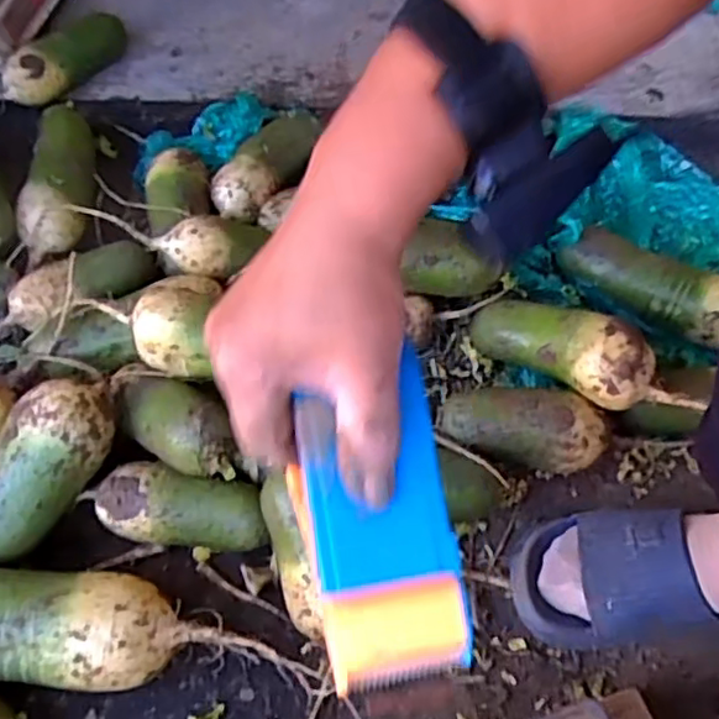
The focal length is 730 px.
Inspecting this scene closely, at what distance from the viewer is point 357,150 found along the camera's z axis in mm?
293

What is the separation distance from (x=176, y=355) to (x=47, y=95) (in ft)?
1.434

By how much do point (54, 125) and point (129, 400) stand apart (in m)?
0.333

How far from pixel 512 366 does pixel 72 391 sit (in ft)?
1.293

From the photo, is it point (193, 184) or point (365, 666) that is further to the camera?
point (193, 184)

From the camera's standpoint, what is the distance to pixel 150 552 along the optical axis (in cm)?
58.6

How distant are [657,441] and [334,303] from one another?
1.581ft

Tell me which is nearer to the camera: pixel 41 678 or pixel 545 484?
pixel 41 678

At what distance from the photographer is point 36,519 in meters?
0.544

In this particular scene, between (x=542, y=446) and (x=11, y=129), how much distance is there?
668mm

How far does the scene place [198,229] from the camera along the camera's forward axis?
644 mm

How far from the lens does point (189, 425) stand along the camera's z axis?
0.544 meters

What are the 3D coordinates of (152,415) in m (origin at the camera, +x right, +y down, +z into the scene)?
(-0.158, 0.043, 0.556)

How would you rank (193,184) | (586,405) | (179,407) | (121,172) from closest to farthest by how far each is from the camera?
1. (179,407)
2. (586,405)
3. (193,184)
4. (121,172)

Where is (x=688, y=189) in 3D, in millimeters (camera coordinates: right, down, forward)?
(353, -182, 808)

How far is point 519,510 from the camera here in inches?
25.17

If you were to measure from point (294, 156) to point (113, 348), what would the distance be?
0.286 m

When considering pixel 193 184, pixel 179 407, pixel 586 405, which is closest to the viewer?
pixel 179 407

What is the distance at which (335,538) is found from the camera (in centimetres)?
30.4

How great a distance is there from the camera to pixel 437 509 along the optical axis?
31.7cm

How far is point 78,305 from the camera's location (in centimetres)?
60.7

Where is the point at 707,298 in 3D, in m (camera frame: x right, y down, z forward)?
(0.321, -0.056, 0.692)
